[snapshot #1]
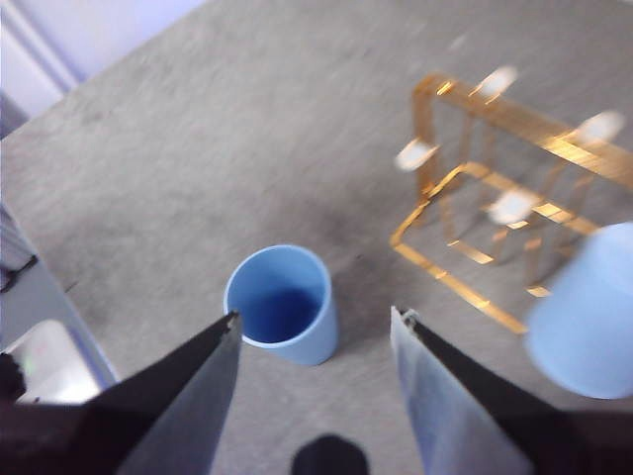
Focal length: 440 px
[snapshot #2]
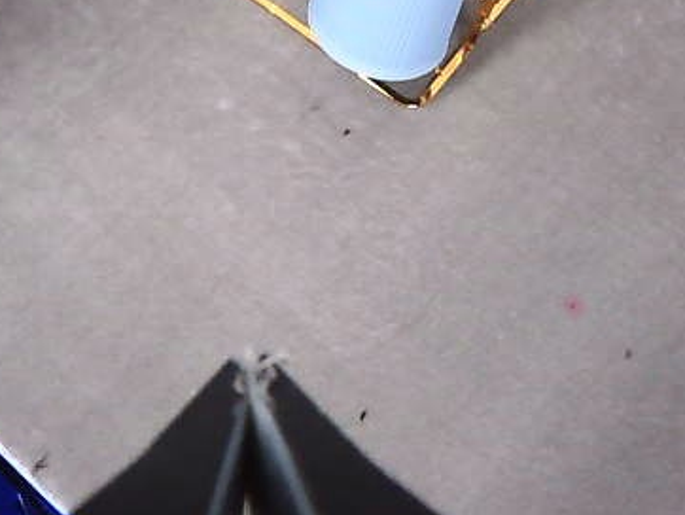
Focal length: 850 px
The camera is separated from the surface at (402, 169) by 50cm.
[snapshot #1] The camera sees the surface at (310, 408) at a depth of 39cm.
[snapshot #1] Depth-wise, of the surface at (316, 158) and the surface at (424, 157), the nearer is the surface at (424, 157).
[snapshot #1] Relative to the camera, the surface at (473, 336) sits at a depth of 39cm.
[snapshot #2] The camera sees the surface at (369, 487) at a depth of 9cm.
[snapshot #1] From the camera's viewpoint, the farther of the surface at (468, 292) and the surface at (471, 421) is the surface at (468, 292).
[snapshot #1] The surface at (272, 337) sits 40cm from the camera.
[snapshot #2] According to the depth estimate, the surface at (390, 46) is 44cm from the camera.
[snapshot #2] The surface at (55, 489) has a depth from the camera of 41cm.
